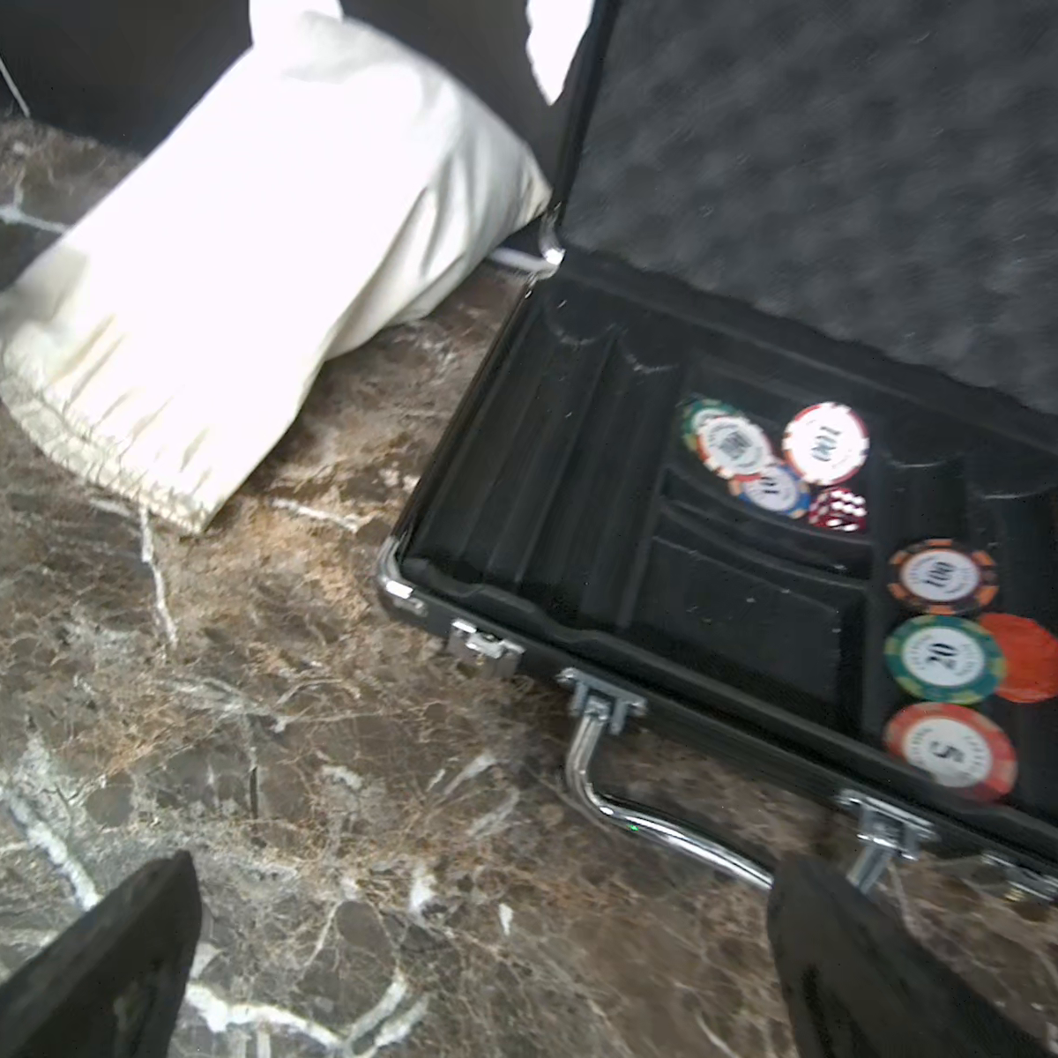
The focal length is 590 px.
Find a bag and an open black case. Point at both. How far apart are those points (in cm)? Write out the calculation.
Bag: at (262, 273), depth ≈ 27.6 cm
Open black case: at (920, 184), depth ≈ 26.5 cm
Gap across the image ≈ 30.0 cm
Depth gap = 27.6 - 26.5 = 1.1 cm
Distance = √(gap across the image² + depth gap²) = √(30.0² + 1.1²) = 30.0 cm
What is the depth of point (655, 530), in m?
0.27
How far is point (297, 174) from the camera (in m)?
0.29
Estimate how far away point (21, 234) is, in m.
0.35
